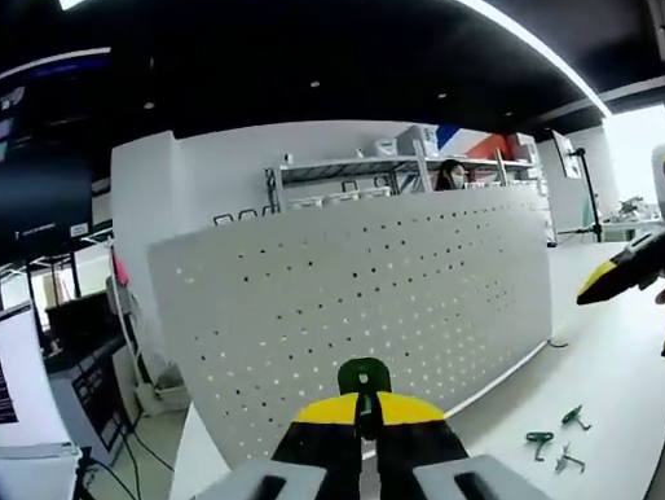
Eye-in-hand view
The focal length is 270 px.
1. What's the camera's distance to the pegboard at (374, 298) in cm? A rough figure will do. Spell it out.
thirty-four centimetres
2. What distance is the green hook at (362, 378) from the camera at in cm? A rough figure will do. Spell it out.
eleven centimetres
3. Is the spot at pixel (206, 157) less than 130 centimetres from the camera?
no
